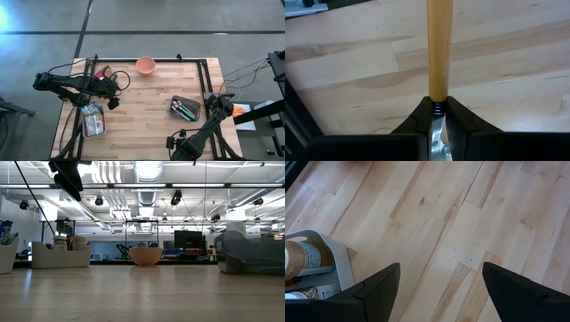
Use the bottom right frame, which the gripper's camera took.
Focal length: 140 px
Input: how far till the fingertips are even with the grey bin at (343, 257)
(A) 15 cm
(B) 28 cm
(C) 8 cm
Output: A
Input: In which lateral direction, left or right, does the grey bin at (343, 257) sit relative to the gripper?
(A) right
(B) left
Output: B
